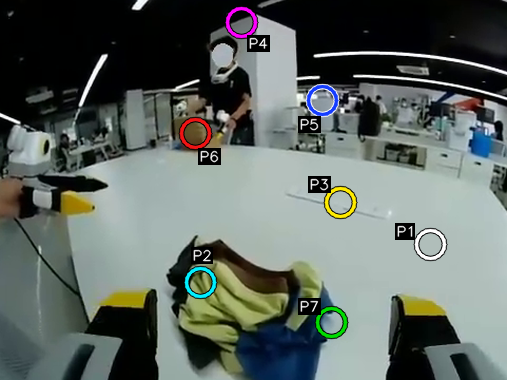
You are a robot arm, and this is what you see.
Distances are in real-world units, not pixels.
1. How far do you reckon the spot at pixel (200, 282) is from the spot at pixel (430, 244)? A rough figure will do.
about 0.4m
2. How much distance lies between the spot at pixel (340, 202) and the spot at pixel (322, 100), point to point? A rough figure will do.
about 2.2m
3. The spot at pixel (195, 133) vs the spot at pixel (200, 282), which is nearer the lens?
the spot at pixel (200, 282)
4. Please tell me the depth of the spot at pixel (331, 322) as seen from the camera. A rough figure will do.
about 0.2m
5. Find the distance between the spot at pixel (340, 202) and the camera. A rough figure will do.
about 0.6m
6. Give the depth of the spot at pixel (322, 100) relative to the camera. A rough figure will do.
about 2.4m
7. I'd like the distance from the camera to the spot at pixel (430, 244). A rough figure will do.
about 0.3m
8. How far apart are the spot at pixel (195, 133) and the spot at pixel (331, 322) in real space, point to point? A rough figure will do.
about 1.4m
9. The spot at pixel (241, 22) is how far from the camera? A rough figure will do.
about 2.7m
